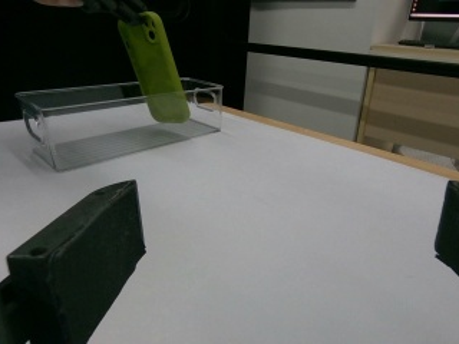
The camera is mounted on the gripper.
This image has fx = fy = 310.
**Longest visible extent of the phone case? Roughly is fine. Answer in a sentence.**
It comes to about 5in.

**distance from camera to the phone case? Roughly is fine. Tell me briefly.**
Estimated at 17in.

